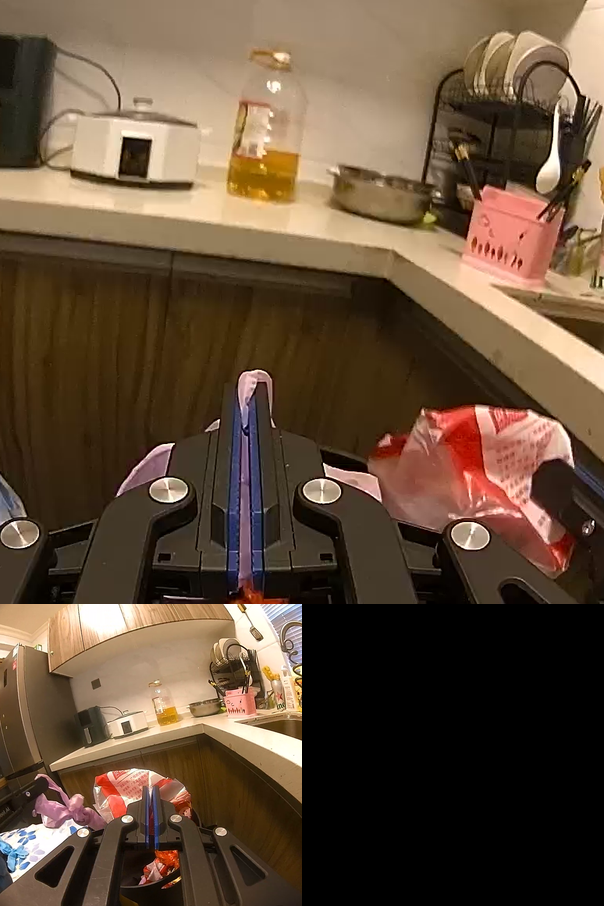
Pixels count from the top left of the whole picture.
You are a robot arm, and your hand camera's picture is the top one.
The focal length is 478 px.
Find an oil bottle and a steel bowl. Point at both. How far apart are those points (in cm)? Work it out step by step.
Oil bottle: at (265, 129), depth ≈ 98.6 cm
Steel bowl: at (381, 195), depth ≈ 105.4 cm
Difference across the image ≈ 29.8 cm
Depth difference = 105.4 - 98.6 = 6.8 cm
Total distance = sqrt(difference across the image^2 + depth difference^2) = sqrt(29.8^2 + 6.8^2) = 30.6 cm
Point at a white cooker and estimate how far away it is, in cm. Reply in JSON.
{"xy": [135, 148], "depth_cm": 86.7}
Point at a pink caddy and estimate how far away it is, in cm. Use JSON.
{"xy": [514, 238], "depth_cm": 67.3}
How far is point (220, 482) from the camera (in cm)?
8.8
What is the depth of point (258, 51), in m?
0.97
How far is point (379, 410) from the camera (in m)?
0.74
